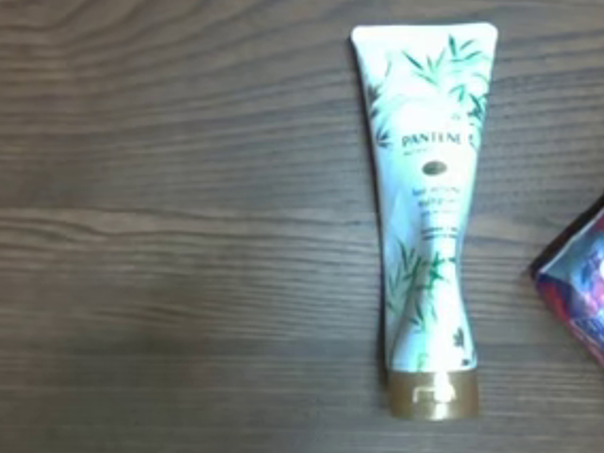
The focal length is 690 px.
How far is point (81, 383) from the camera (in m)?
0.386
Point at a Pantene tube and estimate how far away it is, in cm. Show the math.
Location: (422, 62)
Endpoints: (424, 27), (432, 418)
Span in the image = sqrt((432 - 424)^2 + (418 - 27)^2) = 391 px
Physical span ≈ 20.8 cm
Depth = focal length * physical span / span in the image = 690 * 20.8 / 391 = 36.7 cm
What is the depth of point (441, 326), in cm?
35.2
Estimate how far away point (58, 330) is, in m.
0.383
